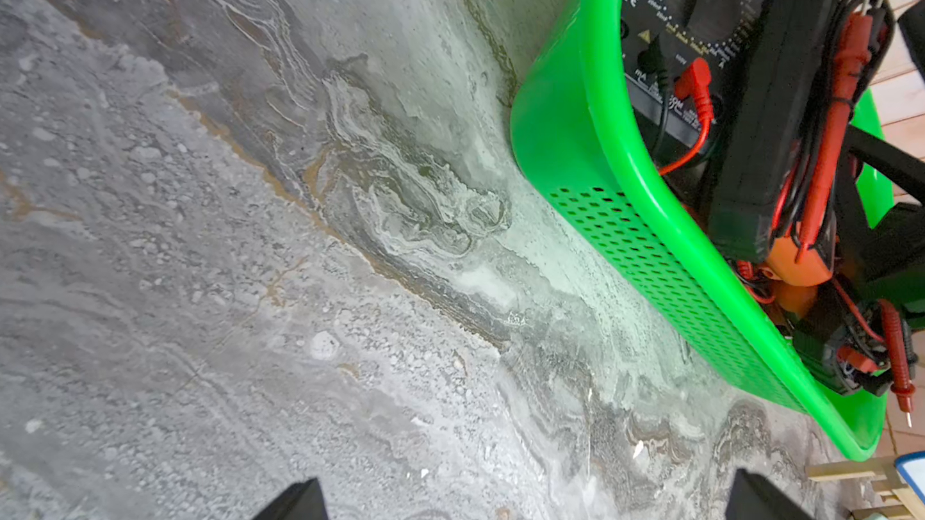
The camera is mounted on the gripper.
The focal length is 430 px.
In this image, the basket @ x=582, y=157 sits on the gripper's right.
Along the tool axis, the basket sits beyond the tool tip by 115 millimetres.
